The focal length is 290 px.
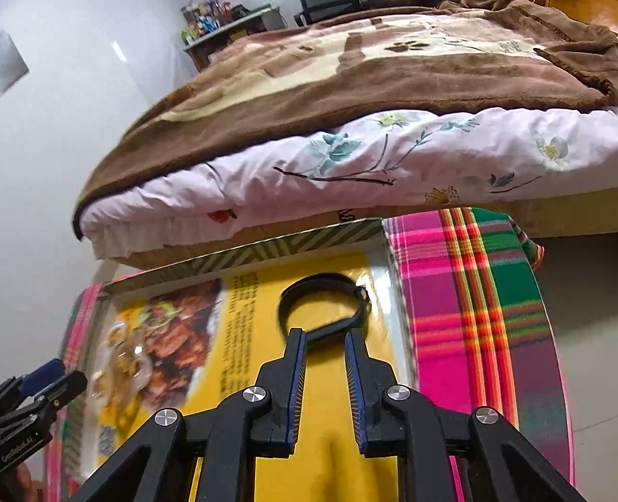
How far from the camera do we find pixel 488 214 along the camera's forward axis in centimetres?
21.1

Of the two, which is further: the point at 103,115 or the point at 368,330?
the point at 103,115

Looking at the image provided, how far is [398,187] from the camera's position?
41.6cm

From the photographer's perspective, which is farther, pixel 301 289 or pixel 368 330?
pixel 301 289

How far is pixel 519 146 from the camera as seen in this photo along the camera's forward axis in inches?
13.09

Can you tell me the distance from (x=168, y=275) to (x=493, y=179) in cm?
45.2

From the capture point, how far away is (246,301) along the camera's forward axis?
0.238m

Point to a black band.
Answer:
(321, 297)

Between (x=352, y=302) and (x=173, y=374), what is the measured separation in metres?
0.165

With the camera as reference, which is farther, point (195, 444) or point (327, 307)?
point (327, 307)

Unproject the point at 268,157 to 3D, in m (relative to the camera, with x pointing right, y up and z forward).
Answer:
(-0.069, 0.159, 0.472)

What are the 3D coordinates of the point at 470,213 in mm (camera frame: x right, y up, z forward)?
(137, 33, 218)

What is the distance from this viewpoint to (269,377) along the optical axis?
0.287 ft

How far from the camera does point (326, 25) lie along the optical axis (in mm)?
1229

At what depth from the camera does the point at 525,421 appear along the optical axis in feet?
0.377

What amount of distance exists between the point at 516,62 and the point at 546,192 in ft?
1.413

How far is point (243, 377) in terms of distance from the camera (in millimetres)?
196

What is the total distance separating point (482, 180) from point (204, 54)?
99.89 inches
